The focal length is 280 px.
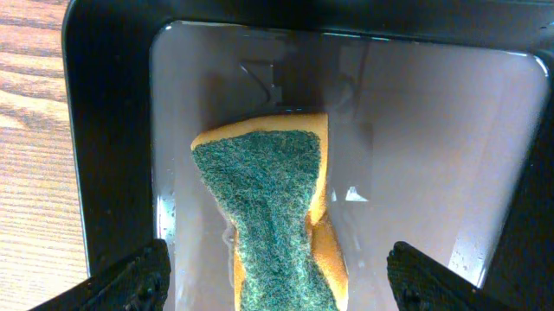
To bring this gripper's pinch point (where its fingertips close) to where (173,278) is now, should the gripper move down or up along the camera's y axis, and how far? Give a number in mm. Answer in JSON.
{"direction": "down", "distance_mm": 36}

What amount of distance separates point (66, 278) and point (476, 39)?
0.247 meters

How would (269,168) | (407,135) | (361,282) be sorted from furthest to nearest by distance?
(361,282) → (407,135) → (269,168)

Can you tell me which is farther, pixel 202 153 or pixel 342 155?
pixel 342 155

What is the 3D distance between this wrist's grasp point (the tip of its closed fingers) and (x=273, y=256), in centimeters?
1.9

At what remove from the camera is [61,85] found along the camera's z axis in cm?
13.6

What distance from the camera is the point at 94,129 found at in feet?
0.339

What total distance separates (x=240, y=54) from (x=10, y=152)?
0.135 meters

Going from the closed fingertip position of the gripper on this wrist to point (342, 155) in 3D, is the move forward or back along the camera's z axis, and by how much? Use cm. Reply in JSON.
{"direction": "forward", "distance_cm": 3.7}

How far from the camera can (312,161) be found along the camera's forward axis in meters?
0.105

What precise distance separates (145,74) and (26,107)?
7.1cm

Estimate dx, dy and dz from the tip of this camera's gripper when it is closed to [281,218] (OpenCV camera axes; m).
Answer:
(0.002, -0.009, 0.015)

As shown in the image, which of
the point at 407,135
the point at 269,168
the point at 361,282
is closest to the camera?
the point at 269,168

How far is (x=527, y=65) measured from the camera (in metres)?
0.114

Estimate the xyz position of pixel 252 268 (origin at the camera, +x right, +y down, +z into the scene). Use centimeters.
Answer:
(-1.1, 4.6, 11.4)

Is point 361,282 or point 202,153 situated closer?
point 202,153

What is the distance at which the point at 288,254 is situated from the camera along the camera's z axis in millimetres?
112

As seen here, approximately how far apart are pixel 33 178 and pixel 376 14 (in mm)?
188

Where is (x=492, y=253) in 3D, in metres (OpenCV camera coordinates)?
(0.105, 0.048, 0.138)

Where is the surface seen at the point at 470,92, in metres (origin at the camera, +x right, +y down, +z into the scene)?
(0.082, -0.027, 0.119)

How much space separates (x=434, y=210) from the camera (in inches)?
5.32

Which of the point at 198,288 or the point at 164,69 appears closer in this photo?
the point at 164,69

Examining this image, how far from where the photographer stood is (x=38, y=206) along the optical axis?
0.156m

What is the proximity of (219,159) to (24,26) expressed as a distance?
0.116m

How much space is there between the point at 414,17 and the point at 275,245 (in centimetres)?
9.9

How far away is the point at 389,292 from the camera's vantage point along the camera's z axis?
150 mm

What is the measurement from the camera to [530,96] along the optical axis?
0.385ft
